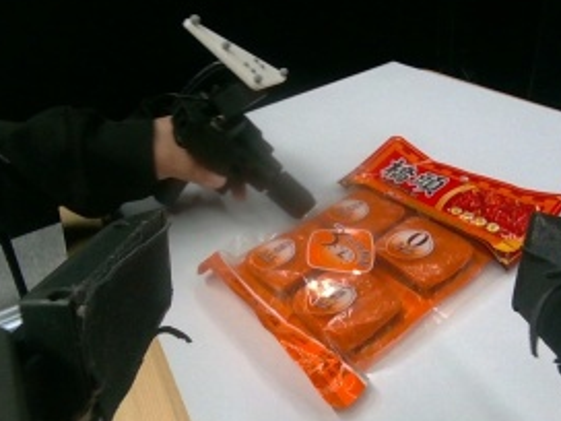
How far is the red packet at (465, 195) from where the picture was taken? about 370 millimeters
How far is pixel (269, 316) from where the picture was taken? about 311 millimeters
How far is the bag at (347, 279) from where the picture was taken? about 316 millimeters
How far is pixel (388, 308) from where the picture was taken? about 296 millimeters
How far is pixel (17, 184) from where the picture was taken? about 396 millimeters
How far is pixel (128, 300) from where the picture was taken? about 77 millimeters
